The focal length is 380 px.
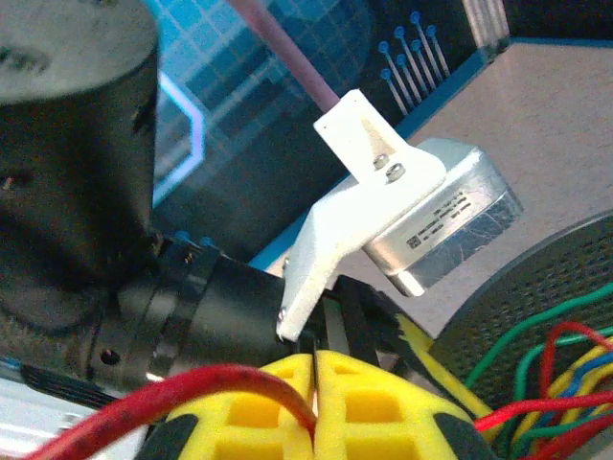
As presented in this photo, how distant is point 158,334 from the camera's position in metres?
0.113

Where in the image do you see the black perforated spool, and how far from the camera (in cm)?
(536, 307), 14.1 cm

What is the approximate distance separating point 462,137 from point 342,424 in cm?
59.8

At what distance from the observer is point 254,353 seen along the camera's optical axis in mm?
117

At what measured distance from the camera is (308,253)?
0.118 m

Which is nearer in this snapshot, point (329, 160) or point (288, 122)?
point (288, 122)

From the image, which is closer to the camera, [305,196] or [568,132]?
[568,132]

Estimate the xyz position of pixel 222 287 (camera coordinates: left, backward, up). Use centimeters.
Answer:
(2.8, -12.3, -1.8)

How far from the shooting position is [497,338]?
0.477 feet

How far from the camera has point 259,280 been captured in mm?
132

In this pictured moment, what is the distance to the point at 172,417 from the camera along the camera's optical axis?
0.063 meters

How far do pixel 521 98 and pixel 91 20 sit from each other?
24.63 inches

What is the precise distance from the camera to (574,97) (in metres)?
0.503

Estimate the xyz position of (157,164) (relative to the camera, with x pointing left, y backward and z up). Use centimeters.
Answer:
(22.7, -56.4, 10.5)

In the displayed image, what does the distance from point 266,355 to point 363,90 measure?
2.008 ft

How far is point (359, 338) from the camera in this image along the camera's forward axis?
11.6 cm

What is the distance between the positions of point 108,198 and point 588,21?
0.724 metres

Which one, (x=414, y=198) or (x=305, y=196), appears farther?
(x=305, y=196)

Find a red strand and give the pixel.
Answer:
[221,384]
